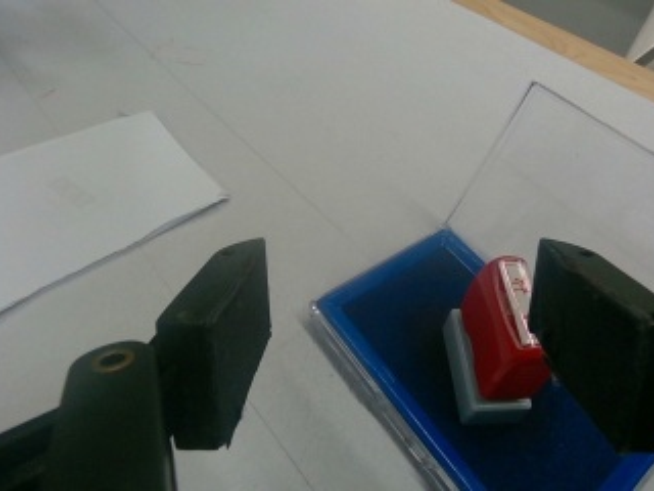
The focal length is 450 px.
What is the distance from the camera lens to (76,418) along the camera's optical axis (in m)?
0.059

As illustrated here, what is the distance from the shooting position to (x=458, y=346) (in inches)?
6.99

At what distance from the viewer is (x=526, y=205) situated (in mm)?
242

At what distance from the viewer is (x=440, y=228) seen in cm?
24.9

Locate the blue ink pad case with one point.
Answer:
(393, 330)

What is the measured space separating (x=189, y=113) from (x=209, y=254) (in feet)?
0.425

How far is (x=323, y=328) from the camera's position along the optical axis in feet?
0.667

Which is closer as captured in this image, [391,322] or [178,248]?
[391,322]

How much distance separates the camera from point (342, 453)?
6.98 inches

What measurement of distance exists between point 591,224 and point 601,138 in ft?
0.147

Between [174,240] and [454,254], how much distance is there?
0.484ft

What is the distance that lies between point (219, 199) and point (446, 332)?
0.484 ft

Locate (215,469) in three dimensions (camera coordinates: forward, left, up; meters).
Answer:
(0.173, 0.042, -0.086)

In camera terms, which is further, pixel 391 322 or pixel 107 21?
pixel 107 21

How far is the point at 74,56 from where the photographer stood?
36.1cm

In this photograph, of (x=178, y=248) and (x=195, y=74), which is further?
(x=195, y=74)

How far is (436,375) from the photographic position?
183 mm

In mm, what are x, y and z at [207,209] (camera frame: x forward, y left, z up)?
(258, 67, 20)
